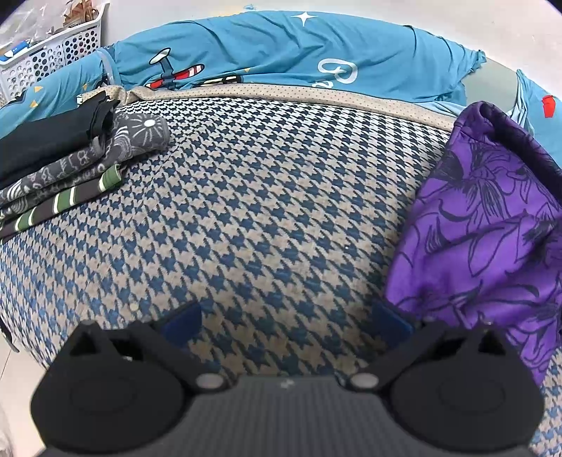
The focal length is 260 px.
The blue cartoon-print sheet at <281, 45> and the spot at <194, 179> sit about 33 cm from each other.
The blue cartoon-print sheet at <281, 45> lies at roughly 39 cm from the camera.
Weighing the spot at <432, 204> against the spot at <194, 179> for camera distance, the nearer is the spot at <432, 204>.
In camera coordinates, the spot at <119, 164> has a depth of 29 cm.
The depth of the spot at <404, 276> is 16 cm.
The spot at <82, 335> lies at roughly 7 cm from the camera.
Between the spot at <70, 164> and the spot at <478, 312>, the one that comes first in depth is the spot at <478, 312>.
